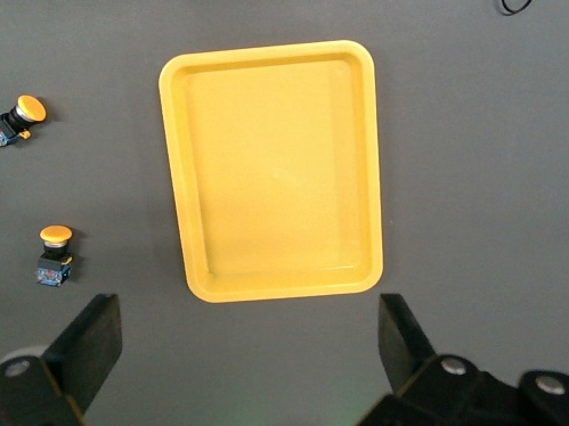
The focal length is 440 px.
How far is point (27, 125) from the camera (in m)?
0.58
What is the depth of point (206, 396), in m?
0.67
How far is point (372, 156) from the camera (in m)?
0.56
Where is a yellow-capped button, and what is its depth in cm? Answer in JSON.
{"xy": [32, 107], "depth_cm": 56.9}
